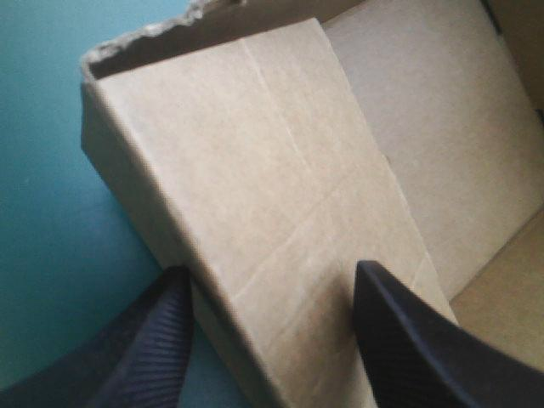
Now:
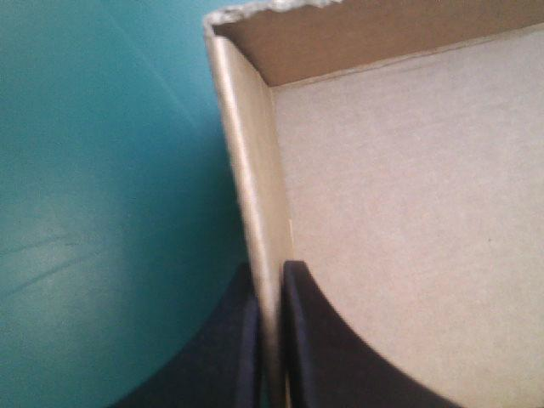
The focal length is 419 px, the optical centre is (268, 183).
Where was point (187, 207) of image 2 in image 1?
[91, 203]
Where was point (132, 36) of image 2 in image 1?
[24, 77]
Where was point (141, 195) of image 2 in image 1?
[47, 199]
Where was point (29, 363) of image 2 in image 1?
out of view
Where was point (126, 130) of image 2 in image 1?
[27, 148]
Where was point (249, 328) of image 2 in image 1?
on the gripper
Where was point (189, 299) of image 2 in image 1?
[107, 283]
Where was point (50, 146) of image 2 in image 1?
out of view
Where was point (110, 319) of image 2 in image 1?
[31, 319]
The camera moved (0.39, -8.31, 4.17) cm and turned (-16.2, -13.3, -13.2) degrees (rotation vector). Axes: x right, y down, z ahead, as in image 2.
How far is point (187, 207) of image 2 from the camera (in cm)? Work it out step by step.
In image 1: (91, 203)
Lens distortion: small
Without the rotation = (91, 203) rotated by (16.2, 13.3, 13.2) degrees = (206, 56)
Shift in y = 56 - 207 = -151 px
Pixels from centre = 56 - 183 = -127 px
Depth = (focal length × move down - pixels from centre × move ahead) / shift = (419 × (-8.31) - (-127) × 4.17) / (-151) = (-3481.89 - (-529.59)) / (-151) = -2952.3 / (-151) = 19.6 cm
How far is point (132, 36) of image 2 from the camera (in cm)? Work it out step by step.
In image 1: (24, 77)
Lens distortion: small
Without the rotation = (24, 77) rotated by (16.2, 13.3, 13.2) degrees = (162, -90)
Shift in y = -90 - 36 = -126 px
Pixels from centre = -90 - 183 = -273 px
Depth = (focal length × move down - pixels from centre × move ahead) / shift = (419 × (-8.31) - (-273) × 4.17) / (-126) = (-3481.89 - (-1138.41)) / (-126) = -2343.48 / (-126) = 18.6 cm
